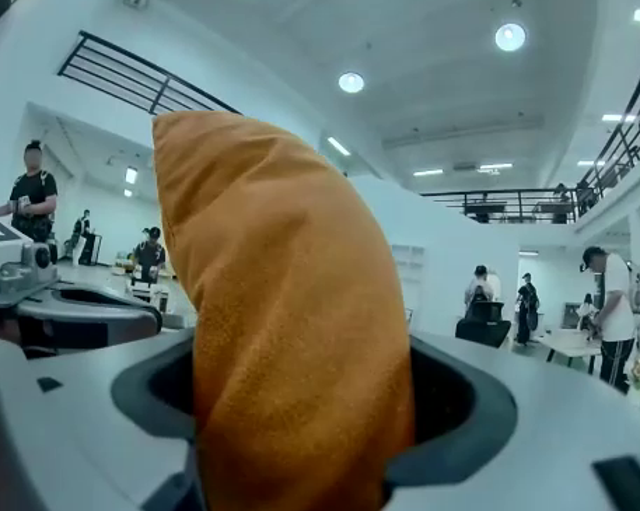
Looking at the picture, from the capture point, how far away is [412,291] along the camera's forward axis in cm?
400.1

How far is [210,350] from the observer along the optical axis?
0.307 ft

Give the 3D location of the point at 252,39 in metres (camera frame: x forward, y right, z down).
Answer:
(2.996, -1.388, -4.530)

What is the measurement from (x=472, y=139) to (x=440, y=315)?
5.84 m

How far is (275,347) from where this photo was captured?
0.309 feet

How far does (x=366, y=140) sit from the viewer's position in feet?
21.02

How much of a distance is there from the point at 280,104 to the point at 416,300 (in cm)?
517.7

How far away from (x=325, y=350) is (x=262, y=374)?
3.1cm

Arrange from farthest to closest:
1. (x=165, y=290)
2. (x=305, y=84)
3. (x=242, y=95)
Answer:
(x=305, y=84) > (x=242, y=95) > (x=165, y=290)

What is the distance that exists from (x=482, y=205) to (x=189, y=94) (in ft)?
22.96

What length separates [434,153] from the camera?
6840mm

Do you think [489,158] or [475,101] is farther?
[489,158]

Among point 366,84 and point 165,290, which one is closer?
point 165,290

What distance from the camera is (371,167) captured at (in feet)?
22.71

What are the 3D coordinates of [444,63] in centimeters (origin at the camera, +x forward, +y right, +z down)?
(333.2, 298.6, -428.0)

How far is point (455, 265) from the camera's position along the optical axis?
3.67 m

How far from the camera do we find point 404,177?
8.77m

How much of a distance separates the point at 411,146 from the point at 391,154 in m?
0.95

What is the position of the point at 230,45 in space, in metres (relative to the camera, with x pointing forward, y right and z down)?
(2.881, -1.824, -4.285)

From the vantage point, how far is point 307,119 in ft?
15.59

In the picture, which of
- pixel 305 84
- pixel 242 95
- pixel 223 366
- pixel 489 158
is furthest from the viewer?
pixel 489 158

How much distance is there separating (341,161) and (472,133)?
14.949ft
